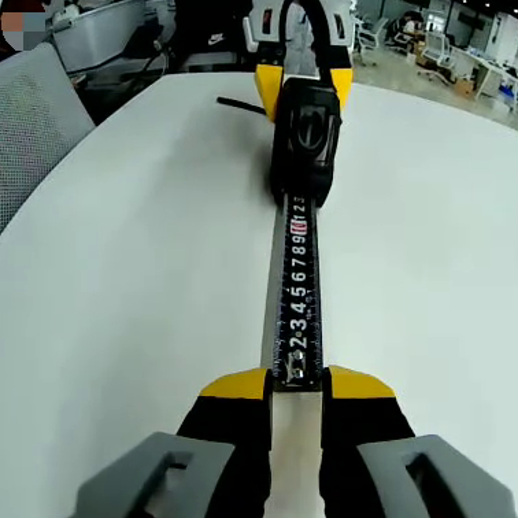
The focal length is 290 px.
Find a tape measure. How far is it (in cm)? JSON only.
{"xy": [298, 354], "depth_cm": 12.1}
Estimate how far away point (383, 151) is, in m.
0.308
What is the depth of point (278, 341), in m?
0.126
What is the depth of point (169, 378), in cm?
11.7
